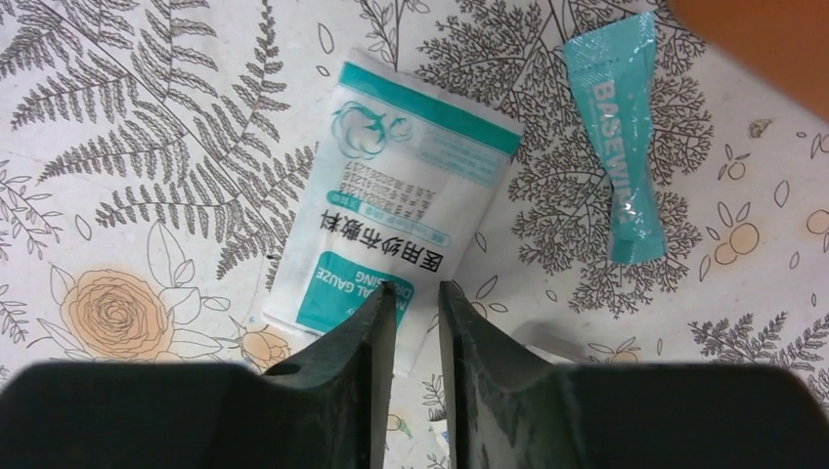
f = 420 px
Operator: hand lined up w/ the teal sachet located at (621, 136) to within 2 inches?
Robot: No.
Operator: From where this photo was taken, how far away is the teal sachet located at (621, 136) (inches)?
Robot: 4.9 inches.
Operator: Along the approach vector, what's the offset from the TCP to the gauze packet located at (392, 206) (inches)?
Robot: 0.7 inches.
Operator: Within 0.4 inches, is the end effector aimed at the gauze packet located at (392, 206)?
Robot: No.
